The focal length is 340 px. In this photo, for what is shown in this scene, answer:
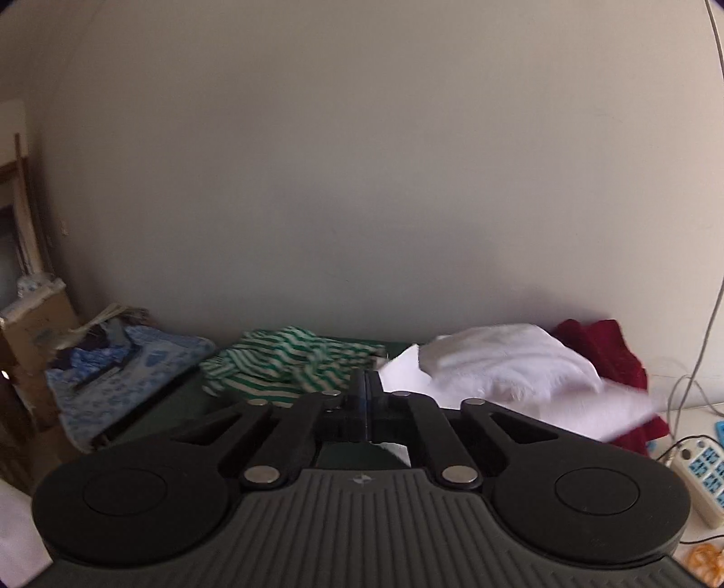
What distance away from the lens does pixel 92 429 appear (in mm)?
517

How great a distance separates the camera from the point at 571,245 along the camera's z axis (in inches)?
17.23

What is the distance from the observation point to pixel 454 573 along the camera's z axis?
0.035 m

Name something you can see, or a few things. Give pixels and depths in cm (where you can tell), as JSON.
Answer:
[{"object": "red garment", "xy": [606, 348]}, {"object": "power strip", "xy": [706, 475]}, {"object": "cardboard box", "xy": [31, 330]}, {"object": "blue patterned cloth", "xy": [131, 375], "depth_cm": 72.3}, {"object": "white shirt", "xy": [497, 362]}, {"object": "cable", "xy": [707, 337]}]

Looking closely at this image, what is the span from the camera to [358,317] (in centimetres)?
66.8

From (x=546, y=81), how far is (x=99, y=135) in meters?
1.321

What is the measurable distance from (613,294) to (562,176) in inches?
8.01

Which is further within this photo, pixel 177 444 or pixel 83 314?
pixel 83 314

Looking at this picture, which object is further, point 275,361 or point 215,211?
point 215,211

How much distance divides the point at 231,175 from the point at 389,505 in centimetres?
73.0

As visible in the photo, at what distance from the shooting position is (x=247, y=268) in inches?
29.22

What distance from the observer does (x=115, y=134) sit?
76.9cm

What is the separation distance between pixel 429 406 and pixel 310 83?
0.584 meters

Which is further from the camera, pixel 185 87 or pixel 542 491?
pixel 185 87

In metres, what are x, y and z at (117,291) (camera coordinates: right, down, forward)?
(-1.037, -0.042, 1.132)

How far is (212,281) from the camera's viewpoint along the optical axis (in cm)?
81.8

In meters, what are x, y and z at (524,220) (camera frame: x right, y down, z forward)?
(0.236, -0.121, 0.457)

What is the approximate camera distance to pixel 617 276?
1.370ft
